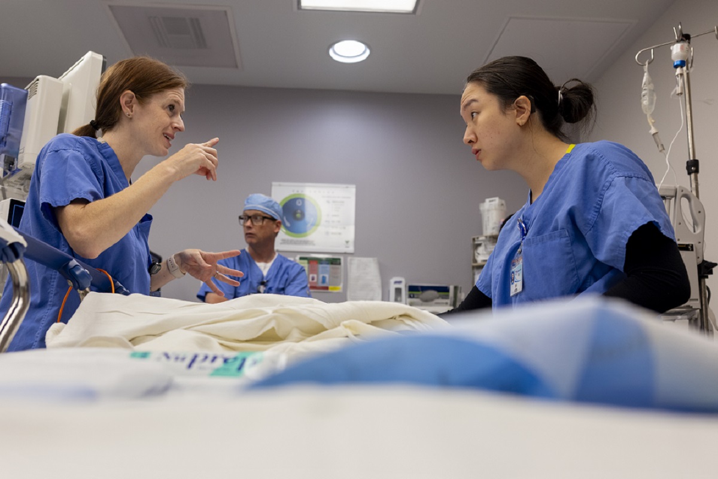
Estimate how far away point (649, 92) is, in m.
2.322
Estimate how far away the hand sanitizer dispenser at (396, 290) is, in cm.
372.9
